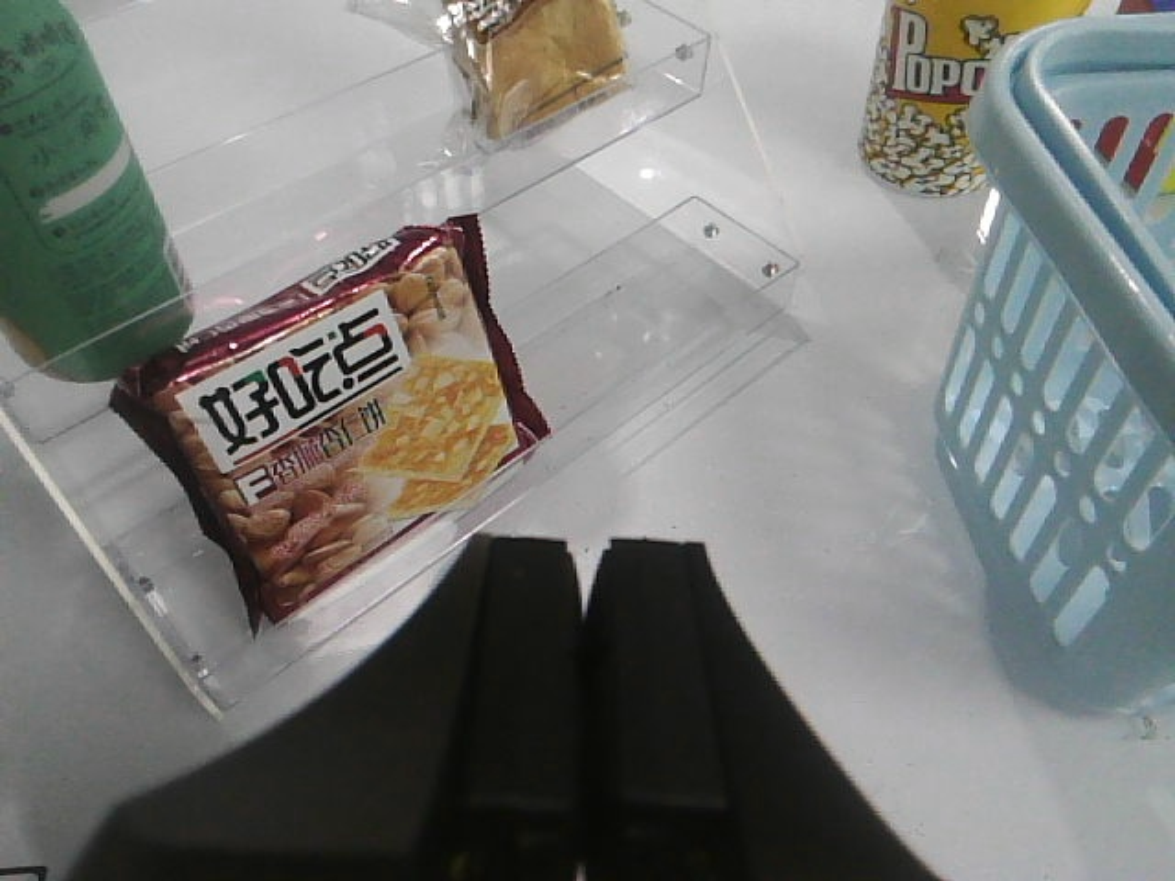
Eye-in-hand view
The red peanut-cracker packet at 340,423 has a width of 13.6 centimeters.
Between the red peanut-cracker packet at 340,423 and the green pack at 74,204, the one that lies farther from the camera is the red peanut-cracker packet.
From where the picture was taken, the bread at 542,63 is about 40.1 centimeters away.
